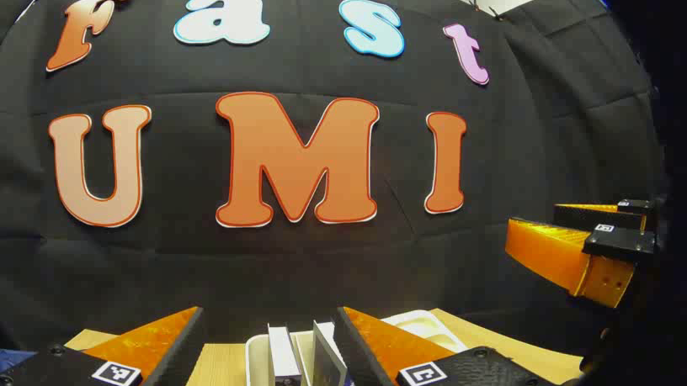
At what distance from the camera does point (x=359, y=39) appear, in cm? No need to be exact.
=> 62
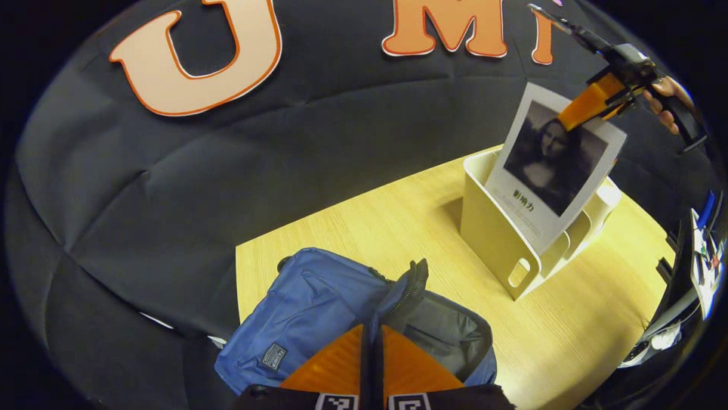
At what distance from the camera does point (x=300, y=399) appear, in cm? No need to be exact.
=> 5
